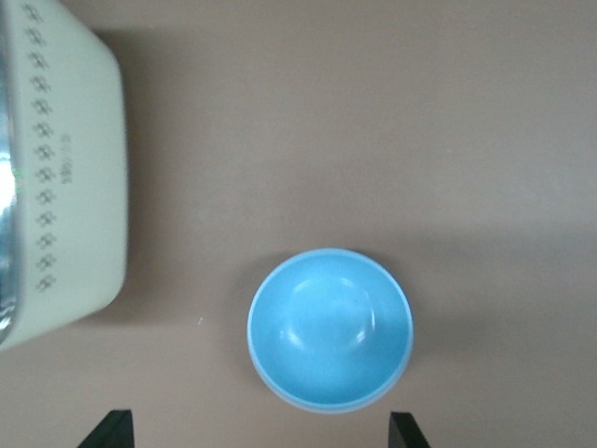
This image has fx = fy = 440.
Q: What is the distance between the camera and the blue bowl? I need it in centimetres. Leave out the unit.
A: 39.6
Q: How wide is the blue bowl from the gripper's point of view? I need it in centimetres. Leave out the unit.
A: 14.1
